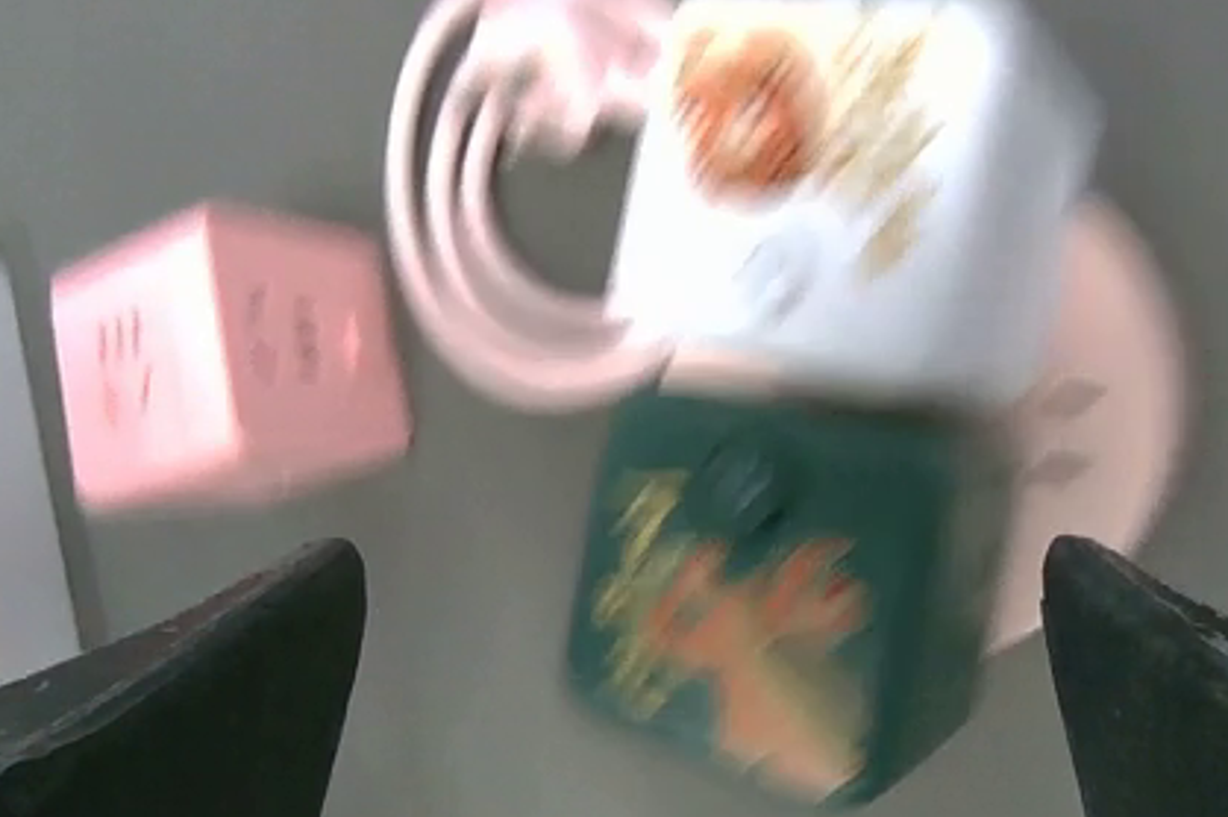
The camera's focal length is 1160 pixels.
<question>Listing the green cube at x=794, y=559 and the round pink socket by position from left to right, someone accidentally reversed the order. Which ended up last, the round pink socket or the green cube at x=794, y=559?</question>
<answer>the green cube</answer>
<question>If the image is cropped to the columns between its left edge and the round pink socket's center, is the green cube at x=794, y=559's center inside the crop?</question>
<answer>yes</answer>
